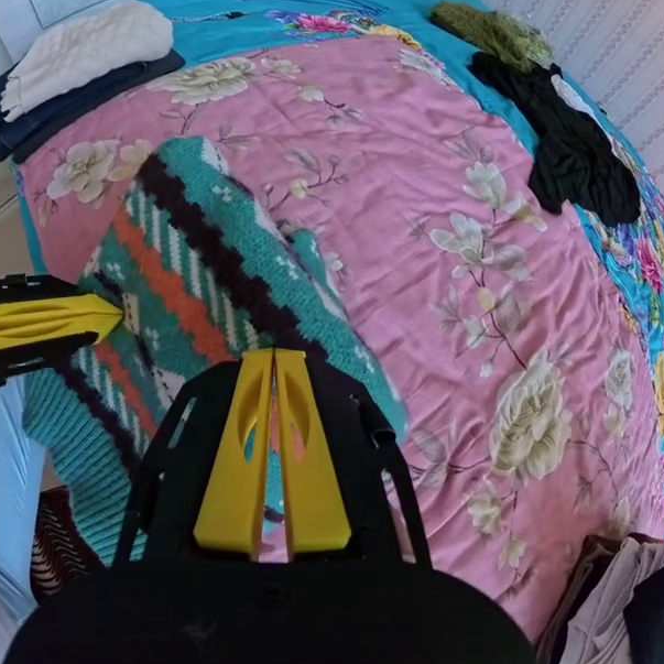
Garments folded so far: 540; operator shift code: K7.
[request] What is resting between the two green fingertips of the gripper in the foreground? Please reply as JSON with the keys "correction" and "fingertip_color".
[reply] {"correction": "The fingertips of the foreground gripper are yellow, not green.", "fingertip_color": "yellow"}
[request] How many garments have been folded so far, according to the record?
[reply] 540 garments
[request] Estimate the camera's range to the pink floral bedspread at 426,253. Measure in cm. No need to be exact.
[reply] 42 centimetres.
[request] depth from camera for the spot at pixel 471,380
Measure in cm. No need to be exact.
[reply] 40 centimetres.
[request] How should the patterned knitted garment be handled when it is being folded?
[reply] Grip it gently by a broad section of fabric and move it slowly, so that the knit is neither snagged nor stretched.
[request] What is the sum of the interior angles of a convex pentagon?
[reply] Five hundred and forty degrees
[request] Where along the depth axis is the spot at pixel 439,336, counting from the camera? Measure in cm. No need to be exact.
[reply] 40 centimetres.
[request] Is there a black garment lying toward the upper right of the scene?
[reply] Yes, a black garment lies toward the upper right.
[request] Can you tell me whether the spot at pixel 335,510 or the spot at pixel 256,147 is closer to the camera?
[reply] The spot at pixel 335,510.
